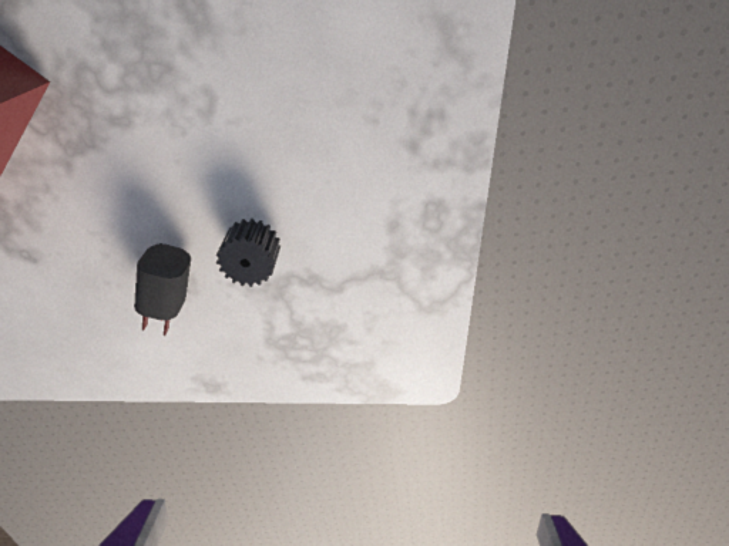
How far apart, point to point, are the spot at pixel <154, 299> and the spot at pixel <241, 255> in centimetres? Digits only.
5.7
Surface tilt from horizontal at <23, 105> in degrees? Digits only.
90
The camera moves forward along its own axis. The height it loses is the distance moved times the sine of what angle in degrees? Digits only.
56
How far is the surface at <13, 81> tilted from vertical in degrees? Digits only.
0
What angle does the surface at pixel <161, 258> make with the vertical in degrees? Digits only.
0
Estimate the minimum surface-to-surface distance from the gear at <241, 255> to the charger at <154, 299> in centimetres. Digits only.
2.0
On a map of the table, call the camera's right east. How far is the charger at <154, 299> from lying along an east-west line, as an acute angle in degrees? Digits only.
72
